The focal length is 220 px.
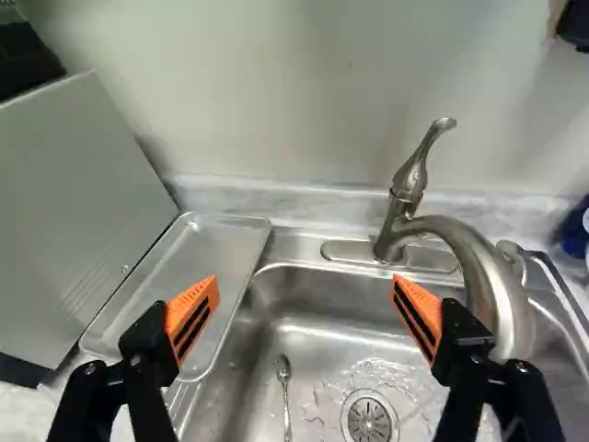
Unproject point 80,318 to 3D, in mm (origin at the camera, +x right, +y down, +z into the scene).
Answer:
(-353, 138, 337)

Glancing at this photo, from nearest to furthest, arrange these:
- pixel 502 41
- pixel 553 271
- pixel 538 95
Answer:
pixel 502 41 < pixel 538 95 < pixel 553 271

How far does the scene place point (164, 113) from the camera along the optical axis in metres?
0.425

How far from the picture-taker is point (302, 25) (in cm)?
29.6

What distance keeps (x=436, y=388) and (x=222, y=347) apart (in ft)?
1.457

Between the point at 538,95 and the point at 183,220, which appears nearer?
the point at 538,95

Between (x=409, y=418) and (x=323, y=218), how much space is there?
0.440 m

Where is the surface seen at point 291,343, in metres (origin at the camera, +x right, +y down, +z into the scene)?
(-0.030, 0.272, 0.526)

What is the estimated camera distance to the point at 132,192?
0.404 m

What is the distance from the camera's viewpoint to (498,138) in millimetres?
350

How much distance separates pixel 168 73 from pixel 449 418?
532 mm

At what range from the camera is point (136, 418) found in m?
0.081

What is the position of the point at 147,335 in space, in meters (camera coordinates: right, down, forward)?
(-0.080, 0.054, 0.111)

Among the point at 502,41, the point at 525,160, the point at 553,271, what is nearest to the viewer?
the point at 502,41

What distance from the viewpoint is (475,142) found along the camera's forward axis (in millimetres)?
361

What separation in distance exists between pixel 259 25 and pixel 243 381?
23.60 inches

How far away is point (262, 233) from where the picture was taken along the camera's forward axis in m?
0.501

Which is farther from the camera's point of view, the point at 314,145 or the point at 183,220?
the point at 183,220

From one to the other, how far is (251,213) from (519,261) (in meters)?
0.525

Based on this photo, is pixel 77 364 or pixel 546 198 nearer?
pixel 77 364

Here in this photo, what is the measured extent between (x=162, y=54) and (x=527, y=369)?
54.7 centimetres

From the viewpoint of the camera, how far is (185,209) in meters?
0.555

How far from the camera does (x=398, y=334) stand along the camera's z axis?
1.653 ft
